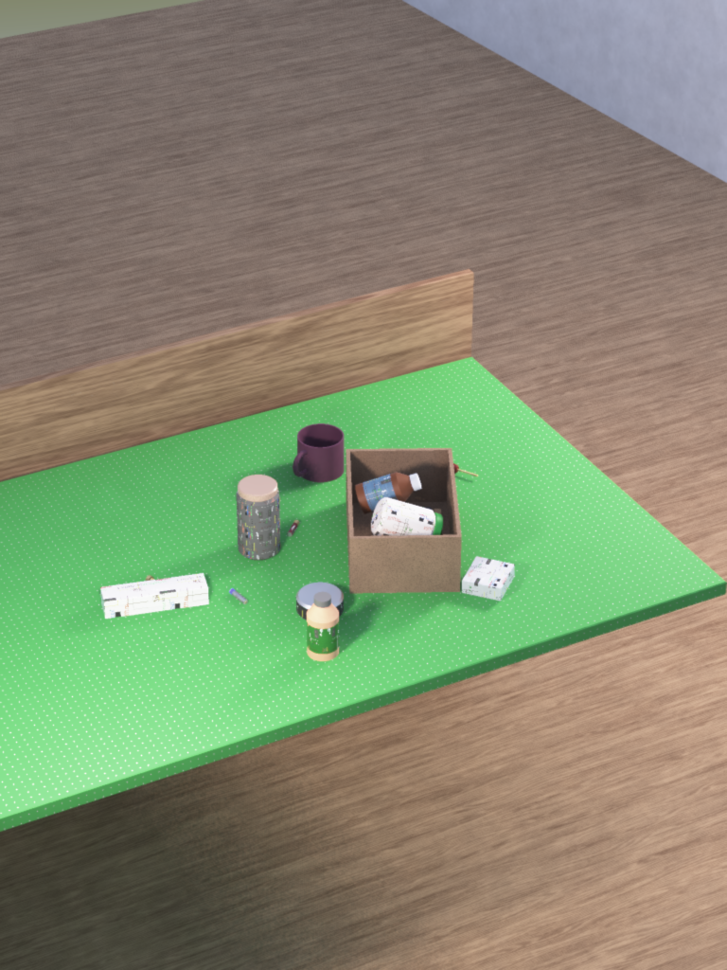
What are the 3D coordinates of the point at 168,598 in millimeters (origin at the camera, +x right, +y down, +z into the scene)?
(-349, 202, 4183)

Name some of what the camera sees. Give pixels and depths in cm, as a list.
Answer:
- box (487, 578): 423.3 cm

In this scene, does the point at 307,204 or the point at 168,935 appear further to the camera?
the point at 307,204

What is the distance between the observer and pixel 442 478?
446.2 centimetres

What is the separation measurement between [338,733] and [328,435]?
34.16 inches

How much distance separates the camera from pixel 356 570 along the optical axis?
4.215 meters

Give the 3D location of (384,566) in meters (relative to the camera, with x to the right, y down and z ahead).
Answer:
(0.038, 0.147, 4.212)

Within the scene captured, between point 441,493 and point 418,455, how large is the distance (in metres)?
0.099

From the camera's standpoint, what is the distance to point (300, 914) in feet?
15.396

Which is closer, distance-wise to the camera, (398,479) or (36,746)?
(36,746)

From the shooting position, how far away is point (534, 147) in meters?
7.745

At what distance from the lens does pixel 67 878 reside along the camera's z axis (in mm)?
4779

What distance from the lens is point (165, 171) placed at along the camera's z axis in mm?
7580

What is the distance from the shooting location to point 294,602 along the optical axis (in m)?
4.217

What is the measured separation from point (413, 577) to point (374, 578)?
7.0cm

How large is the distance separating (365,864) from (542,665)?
2.581 feet

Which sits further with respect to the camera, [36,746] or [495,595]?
[495,595]

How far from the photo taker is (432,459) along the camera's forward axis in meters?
4.438
